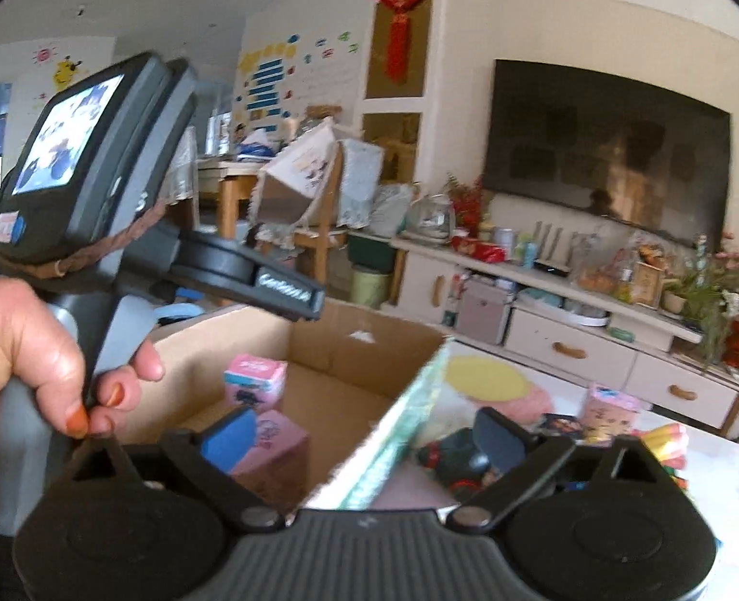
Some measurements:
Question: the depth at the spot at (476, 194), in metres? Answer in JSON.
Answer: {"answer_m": 1.58}

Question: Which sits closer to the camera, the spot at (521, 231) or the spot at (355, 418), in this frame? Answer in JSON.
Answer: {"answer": "spot at (355, 418)"}

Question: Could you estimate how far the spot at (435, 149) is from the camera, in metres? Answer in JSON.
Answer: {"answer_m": 1.70}

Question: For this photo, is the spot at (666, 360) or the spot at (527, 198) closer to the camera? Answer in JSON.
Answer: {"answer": "spot at (666, 360)"}

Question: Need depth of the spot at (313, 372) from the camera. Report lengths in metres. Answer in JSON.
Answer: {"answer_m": 0.45}

